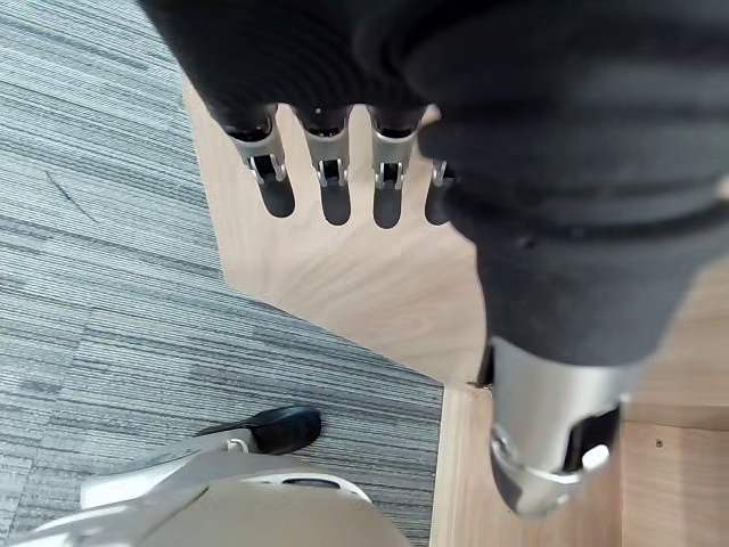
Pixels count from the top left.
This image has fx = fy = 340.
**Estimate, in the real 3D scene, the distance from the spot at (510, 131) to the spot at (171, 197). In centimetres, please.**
Somewhere around 65.8 cm.

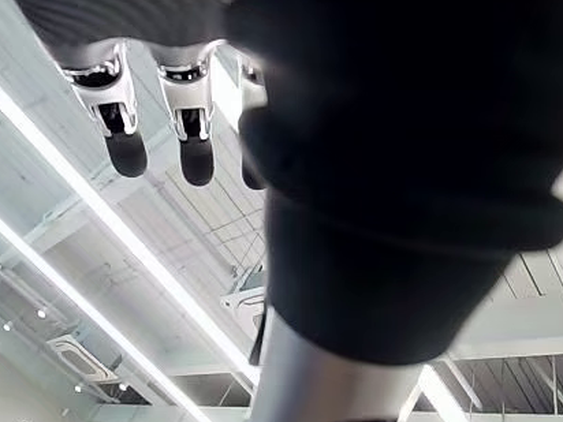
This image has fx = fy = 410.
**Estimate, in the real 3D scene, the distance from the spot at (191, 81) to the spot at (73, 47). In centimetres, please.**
Somewhere around 6.4 cm.

